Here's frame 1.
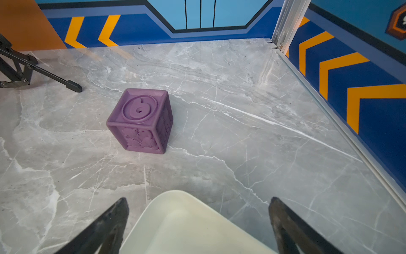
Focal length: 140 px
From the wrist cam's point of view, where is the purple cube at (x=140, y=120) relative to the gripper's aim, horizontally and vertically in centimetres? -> Jog 6.4 centimeters left and 2.2 centimeters up.
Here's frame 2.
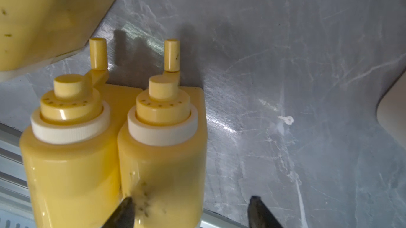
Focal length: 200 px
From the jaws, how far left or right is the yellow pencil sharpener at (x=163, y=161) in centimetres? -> 1.3 centimeters left, approximately.
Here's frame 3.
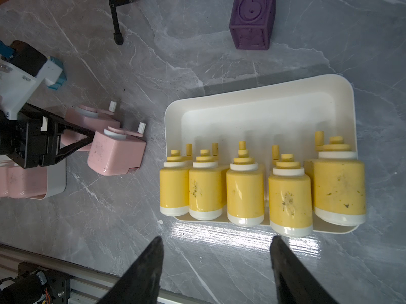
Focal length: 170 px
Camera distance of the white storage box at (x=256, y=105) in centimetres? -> Close to 28.1 centimeters.
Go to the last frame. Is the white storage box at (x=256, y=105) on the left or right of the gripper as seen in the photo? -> Looks like right.
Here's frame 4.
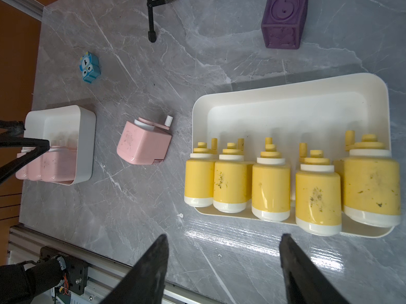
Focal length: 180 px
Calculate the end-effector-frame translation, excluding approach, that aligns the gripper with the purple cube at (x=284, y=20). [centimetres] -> 8.3 centimeters right and 12.2 centimeters up should do it.
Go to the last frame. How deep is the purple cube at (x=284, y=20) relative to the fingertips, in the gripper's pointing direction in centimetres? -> That'd be 23.3 centimeters.
